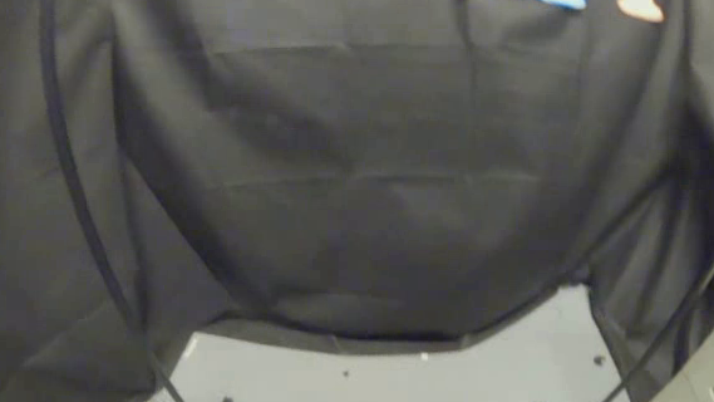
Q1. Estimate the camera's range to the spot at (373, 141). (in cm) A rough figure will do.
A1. 94cm.

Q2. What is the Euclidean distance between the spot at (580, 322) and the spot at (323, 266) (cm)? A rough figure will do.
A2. 86cm.

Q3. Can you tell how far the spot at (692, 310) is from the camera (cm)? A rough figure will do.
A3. 81cm.

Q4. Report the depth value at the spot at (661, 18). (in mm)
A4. 818mm.

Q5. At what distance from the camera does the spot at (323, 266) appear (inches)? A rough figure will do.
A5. 41in.

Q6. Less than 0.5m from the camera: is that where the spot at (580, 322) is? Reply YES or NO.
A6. NO.

